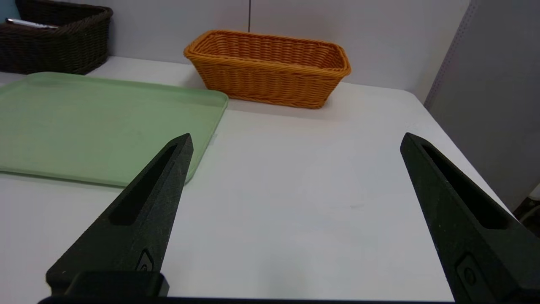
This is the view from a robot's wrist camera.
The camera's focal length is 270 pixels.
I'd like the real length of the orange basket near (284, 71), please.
I'd say 25.5 centimeters.
